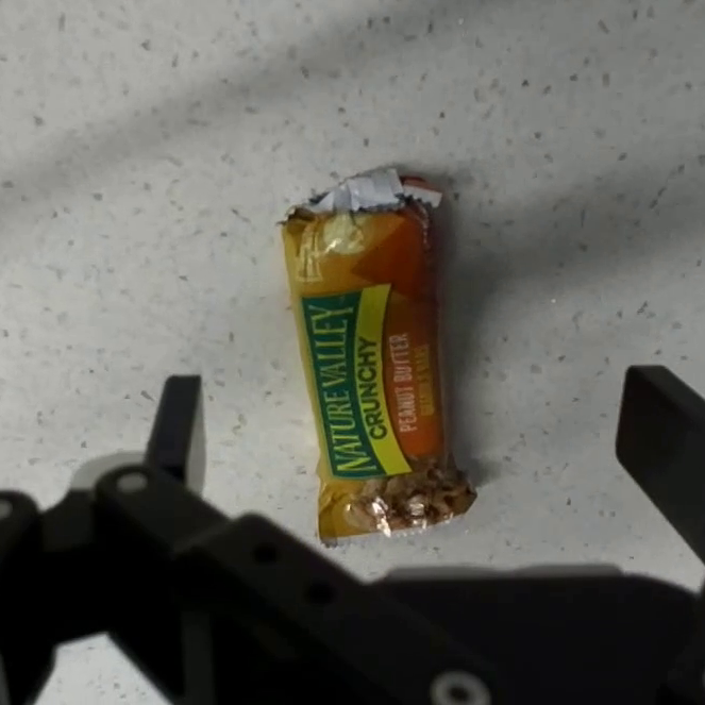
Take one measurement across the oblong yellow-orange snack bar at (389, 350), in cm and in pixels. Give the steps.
Physical span ≈ 3.9 cm
Opposite edges: (303, 361), (438, 345)
Span in pixels = √((438 - 303)² + (361 - 345)²) = 136 px
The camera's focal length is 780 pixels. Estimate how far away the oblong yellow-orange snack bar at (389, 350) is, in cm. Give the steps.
Depth = focal length · physical span / span in pixels = 780 · 3.9 / 136 = 22.4 cm
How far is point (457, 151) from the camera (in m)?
0.219
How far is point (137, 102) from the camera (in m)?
0.208
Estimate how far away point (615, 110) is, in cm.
21.6
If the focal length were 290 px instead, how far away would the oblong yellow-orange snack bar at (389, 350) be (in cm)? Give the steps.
Depth = focal length · physical span / span in pixels = 290 · 3.9 / 136 = 8.3 cm
